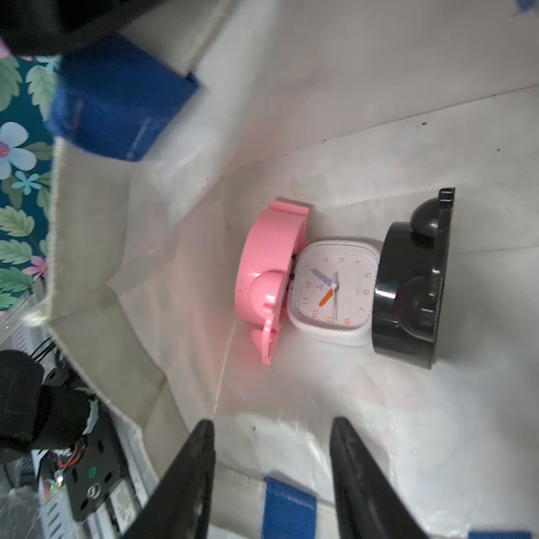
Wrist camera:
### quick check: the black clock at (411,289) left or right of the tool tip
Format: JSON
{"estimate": "right"}

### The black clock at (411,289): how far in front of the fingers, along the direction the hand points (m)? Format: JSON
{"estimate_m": 0.104}

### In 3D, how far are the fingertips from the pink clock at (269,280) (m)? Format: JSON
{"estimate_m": 0.151}

